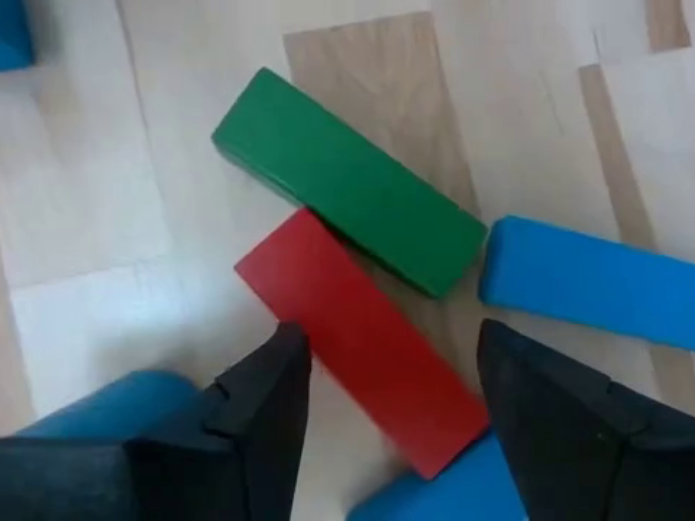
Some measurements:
The camera's distance to the red bar at (361, 340) comes out to 119 mm.
The real-world distance between the blue bar at (613, 284) and the red bar at (361, 340) is approximately 73 mm.
The Euclidean distance from pixel (343, 340) to the green bar at (346, 183) measures 41 mm.
The blue bar at (613, 284) sits 129 mm from the camera.
From the camera's viewpoint, the closer of pixel (681, 403) and the green bar at (346, 183) is the green bar at (346, 183).
